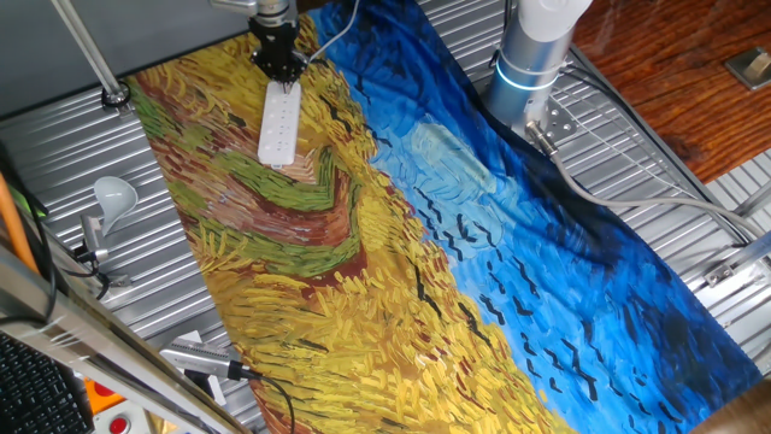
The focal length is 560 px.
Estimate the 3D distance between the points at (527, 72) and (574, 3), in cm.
17.7
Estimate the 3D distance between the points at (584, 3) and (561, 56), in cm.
14.3
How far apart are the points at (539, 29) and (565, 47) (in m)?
0.084
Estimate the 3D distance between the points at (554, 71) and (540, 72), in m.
0.034
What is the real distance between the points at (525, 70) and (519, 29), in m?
0.087
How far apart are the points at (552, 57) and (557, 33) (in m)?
0.061
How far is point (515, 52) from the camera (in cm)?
102.7
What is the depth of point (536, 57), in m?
1.010
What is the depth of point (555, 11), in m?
0.911
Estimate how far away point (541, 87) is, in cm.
108.1
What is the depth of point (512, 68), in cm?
105.8
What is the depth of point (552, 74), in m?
1.058
